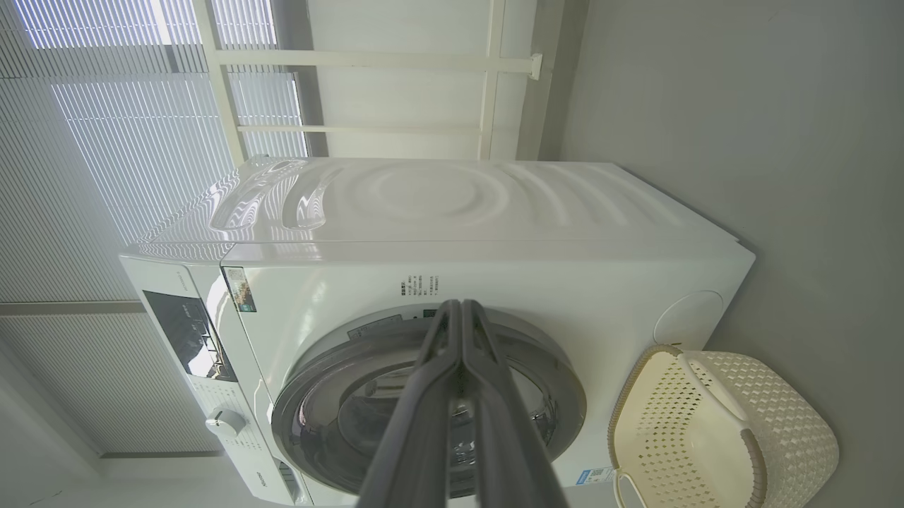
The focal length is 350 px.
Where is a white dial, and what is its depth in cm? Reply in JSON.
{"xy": [224, 422], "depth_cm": 59.8}
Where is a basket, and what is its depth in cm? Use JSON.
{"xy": [723, 443], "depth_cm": 56.3}
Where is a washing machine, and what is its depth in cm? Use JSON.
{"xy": [296, 274], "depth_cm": 43.7}
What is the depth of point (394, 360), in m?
0.47
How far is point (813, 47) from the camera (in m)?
0.41
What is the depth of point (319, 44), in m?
1.25
